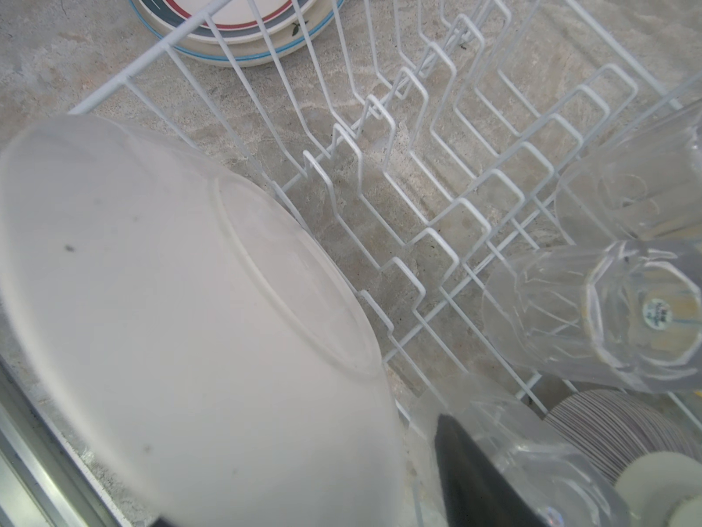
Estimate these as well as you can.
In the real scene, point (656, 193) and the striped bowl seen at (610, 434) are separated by 133 millimeters, point to point.
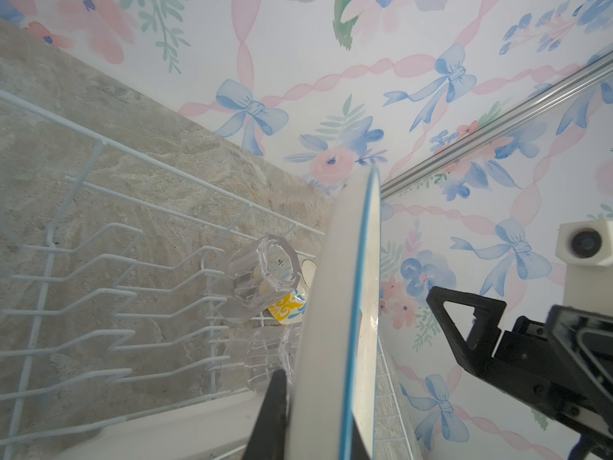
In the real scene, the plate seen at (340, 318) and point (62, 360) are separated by 267 millimeters, point to point.
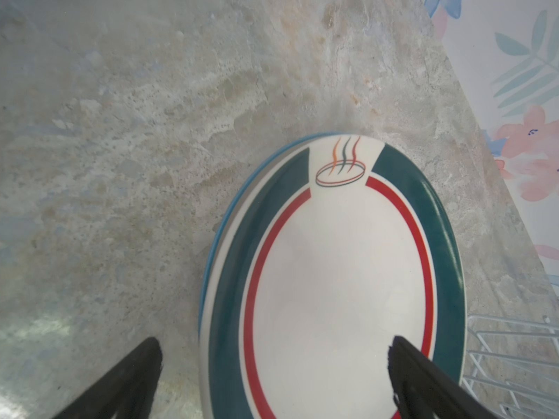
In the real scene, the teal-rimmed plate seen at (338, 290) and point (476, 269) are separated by 254 millimeters, point to point.
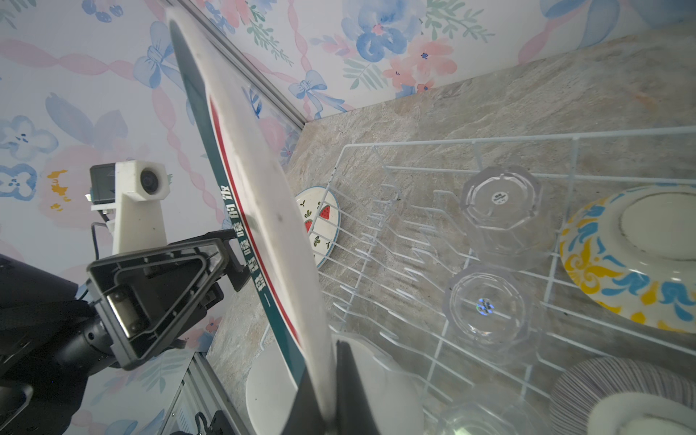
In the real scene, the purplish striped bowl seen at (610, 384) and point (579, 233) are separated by 114 millimeters, point to point.
